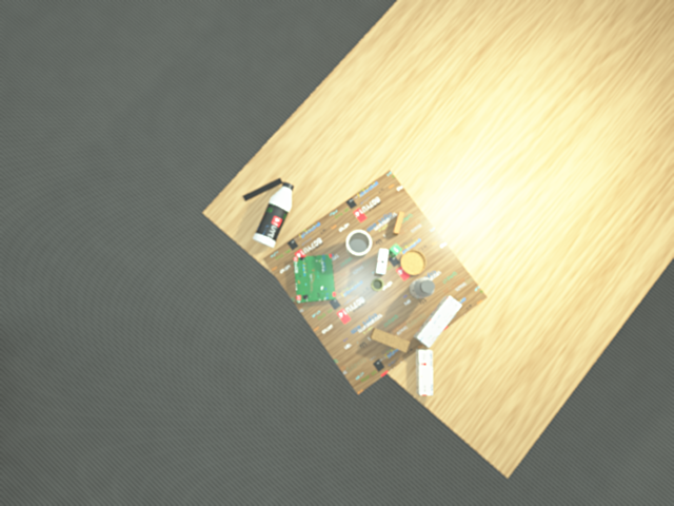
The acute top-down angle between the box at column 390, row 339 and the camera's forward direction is 67 deg.
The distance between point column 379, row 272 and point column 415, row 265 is 0.12m.
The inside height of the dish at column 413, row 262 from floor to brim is 0.01m.
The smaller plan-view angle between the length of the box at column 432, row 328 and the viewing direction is 41 deg.
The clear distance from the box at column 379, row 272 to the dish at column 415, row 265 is 0.04m.
